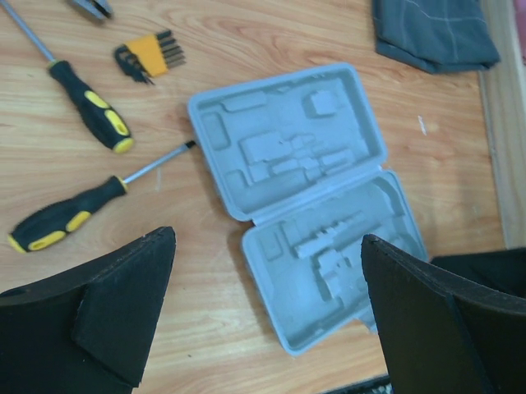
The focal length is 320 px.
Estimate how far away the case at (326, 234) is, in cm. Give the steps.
Real span ≈ 25.3 cm
Edge pixels: (266, 79), (359, 319)
Span in pixels = sqrt((359 - 266)^2 + (319 - 79)^2) = 257 px
Depth = focal length * real span / span in pixels = 320 * 25.3 / 257 = 31.5 cm
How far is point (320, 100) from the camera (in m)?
0.34
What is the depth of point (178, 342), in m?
0.27
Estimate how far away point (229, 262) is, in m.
0.30
